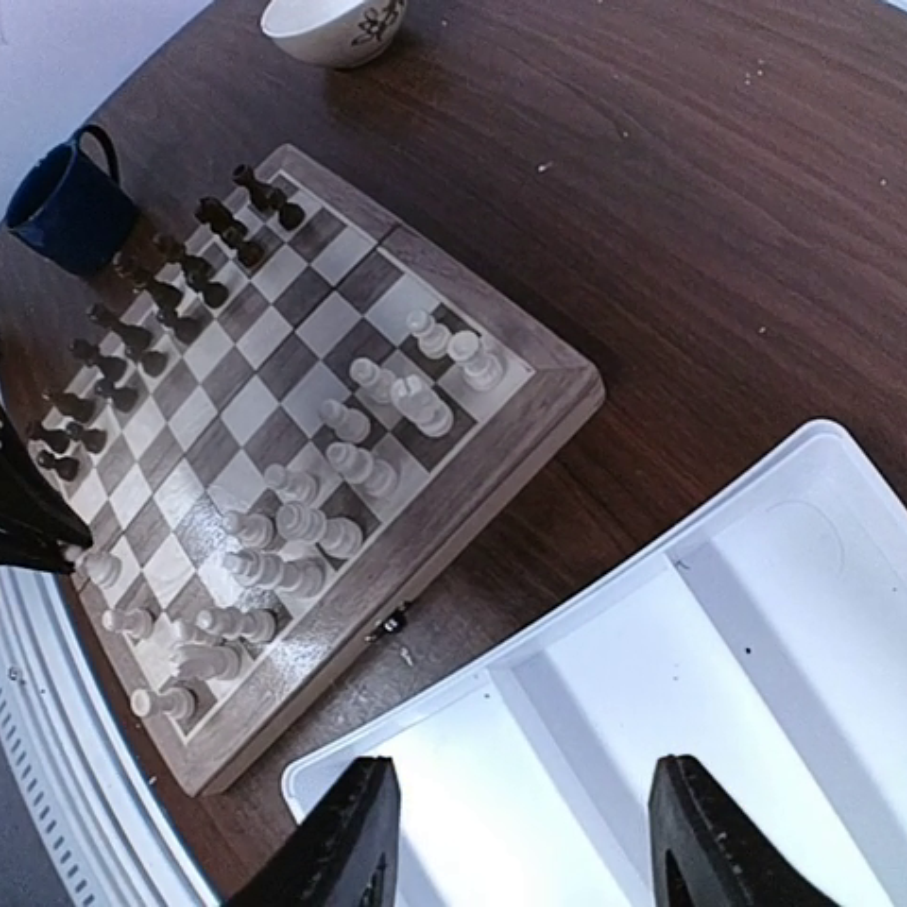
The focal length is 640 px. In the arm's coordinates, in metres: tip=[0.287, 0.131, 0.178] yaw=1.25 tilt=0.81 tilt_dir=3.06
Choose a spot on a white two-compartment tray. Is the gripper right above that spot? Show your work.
White two-compartment tray: at (792, 641)
Spot straight below the gripper: (625, 723)
Offset right in the image ≈ 0.070 m
Offset up in the image ≈ 0.027 m
Image right, in the arm's axes = (cos(yaw), sin(yaw)) = (cos(1.25), sin(1.25)) = (0.315, 0.949)
Image up, in the arm's axes = (-sin(yaw), cos(yaw)) = (-0.949, 0.315)
Move = offset right * image right + offset up * image up = 0.070 * (0.315, 0.949) + 0.027 * (-0.949, 0.315) = (-0.004, 0.075) m
Goal = tip + move = (0.287, 0.131) + (-0.004, 0.075) = (0.283, 0.206) m
Length of the move = sqrt((-0.004)^2 + 0.075^2) = 0.075 m
Lined up (within 0.02 m)? 0.075 >= 0.02, so no
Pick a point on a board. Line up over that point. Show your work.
Board: at (229, 410)
Spot straight below the gripper: (625, 723)
Offset right in the image ≈ -0.194 m
Offset up in the image ≈ 0.154 m
Image right, in the arm's axes = (cos(yaw), sin(yaw)) = (cos(1.25), sin(1.25)) = (0.315, 0.949)
Image up, in the arm's axes = (-sin(yaw), cos(yaw)) = (-0.949, 0.315)
Move = offset right * image right + offset up * image up = -0.194 * (0.315, 0.949) + 0.154 * (-0.949, 0.315) = (-0.207, -0.136) m
Goal = tip + move = (0.287, 0.131) + (-0.207, -0.136) = (0.080, -0.005) m
Length of the move = sqrt((-0.207)^2 + (-0.136)^2) = 0.248 m
Already lined up (within 0.02 m)? 0.248 >= 0.02, so no
